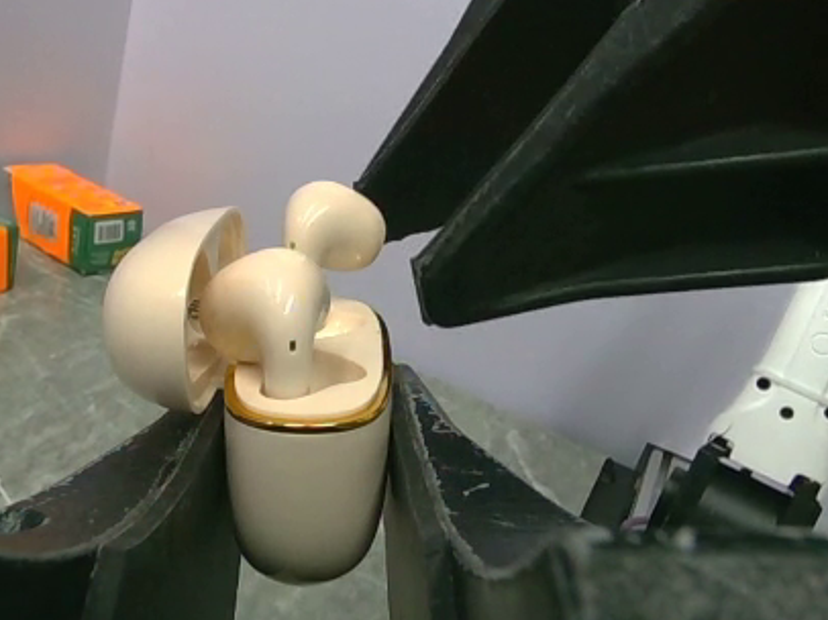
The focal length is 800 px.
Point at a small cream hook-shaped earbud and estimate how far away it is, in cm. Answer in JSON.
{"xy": [335, 223], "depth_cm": 13.6}
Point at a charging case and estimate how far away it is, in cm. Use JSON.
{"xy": [306, 457], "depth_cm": 9.9}
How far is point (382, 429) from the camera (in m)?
0.105
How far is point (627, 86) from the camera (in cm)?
13.1
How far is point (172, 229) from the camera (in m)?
0.109
